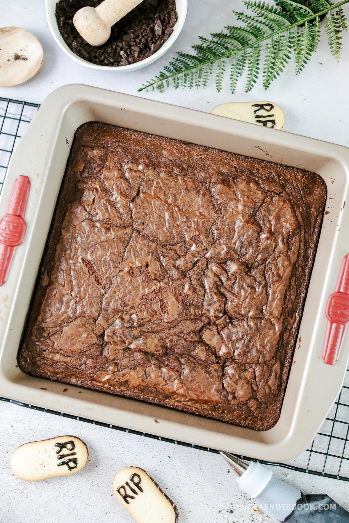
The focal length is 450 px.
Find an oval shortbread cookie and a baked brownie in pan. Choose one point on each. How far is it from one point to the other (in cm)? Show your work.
Oval shortbread cookie: pixel (49, 458), depth: about 38.9 cm
Baked brownie in pan: pixel (174, 274), depth: about 36.0 cm
Difference across the image: about 19.1 cm
Depth difference = 38.9 - 36.0 = 2.9 cm
Total distance = sqrt(difference across the image^2 + depth difference^2) = sqrt(19.1^2 + 2.9^2) = 19.3 cm
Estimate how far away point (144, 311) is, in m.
0.36
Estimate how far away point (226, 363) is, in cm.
36.1
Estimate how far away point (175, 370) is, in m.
0.36
